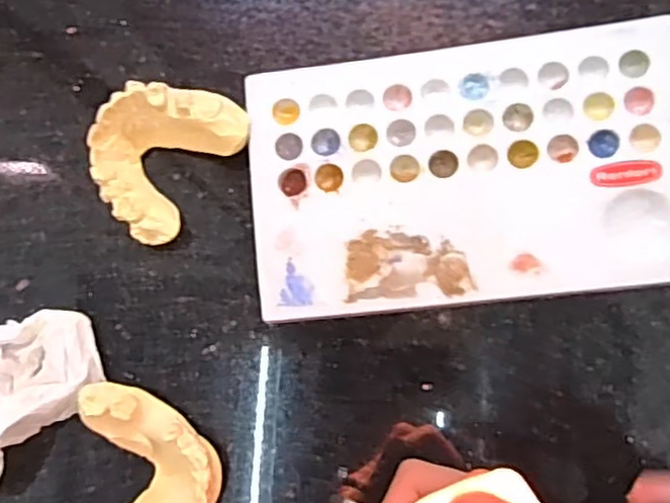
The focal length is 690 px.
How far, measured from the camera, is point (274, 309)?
25.1 cm

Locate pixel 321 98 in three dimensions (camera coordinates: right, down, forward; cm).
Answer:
(-0.6, -5.6, 26.5)

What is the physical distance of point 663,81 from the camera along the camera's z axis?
0.263 meters

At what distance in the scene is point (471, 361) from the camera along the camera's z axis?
25.7cm

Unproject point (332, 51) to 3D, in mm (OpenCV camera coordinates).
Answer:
(-2, -77, 279)

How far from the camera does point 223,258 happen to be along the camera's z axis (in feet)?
0.875

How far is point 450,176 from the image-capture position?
25.9 cm

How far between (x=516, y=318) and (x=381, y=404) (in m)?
0.058

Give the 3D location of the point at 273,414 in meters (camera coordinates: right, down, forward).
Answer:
(-0.023, 0.061, 0.254)

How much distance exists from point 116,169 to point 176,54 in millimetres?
55

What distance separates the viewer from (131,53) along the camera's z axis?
0.925ft

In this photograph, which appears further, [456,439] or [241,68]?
[241,68]

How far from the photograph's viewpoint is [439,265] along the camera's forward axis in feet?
0.828

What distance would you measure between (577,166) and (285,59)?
11.6 centimetres

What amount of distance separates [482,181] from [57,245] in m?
0.166

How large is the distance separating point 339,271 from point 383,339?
0.031 m

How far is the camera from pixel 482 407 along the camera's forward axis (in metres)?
0.255

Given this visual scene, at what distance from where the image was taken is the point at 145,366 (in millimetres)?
259

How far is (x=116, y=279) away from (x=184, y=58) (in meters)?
0.093
